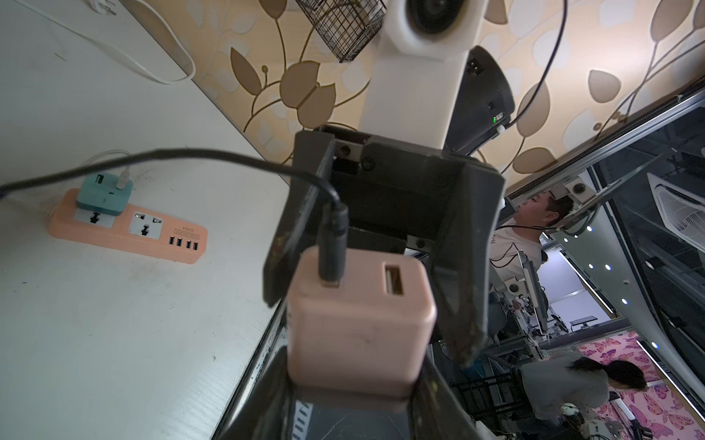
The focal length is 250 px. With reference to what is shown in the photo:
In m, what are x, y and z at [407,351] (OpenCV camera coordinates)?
(0.016, 0.035, 0.069)

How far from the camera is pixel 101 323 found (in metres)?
0.28

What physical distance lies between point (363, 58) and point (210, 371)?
647 millimetres

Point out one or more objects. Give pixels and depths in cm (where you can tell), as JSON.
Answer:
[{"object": "peach power strip", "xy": [125, 232], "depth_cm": 31.1}, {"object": "black cable", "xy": [191, 154]}]

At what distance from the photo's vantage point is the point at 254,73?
0.64 metres

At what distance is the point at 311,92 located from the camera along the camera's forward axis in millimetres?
642

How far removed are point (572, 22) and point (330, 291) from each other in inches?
28.97

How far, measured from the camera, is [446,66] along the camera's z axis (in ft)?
0.41

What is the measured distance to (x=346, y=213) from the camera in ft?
0.23

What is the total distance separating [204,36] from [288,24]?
22.6 centimetres

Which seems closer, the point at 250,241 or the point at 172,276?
the point at 172,276

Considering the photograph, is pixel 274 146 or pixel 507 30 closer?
pixel 507 30

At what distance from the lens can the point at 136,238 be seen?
317 mm

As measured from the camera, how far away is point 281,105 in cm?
66.8

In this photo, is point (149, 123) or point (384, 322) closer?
point (384, 322)

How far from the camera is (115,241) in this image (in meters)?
0.31

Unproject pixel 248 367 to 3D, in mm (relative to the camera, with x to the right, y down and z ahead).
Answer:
(-158, 214, 380)
